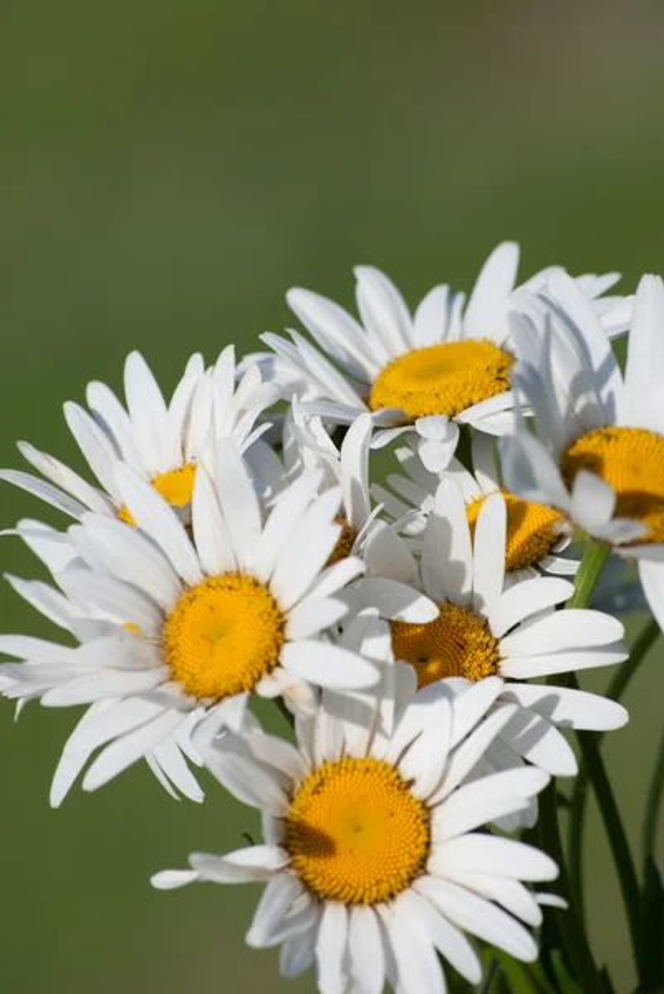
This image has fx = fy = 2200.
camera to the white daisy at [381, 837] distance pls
Around 25.6 centimetres.
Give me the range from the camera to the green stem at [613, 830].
Its depth is about 28.1 centimetres.
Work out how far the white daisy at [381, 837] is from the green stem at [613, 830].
Somewhere around 3.9 centimetres.
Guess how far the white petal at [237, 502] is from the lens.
25.7 centimetres from the camera.
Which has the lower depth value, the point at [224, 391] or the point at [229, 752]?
The point at [229, 752] is the nearer one.
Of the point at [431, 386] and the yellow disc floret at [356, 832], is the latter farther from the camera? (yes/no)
No
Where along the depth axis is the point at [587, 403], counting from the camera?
Roughly 27.5 centimetres.
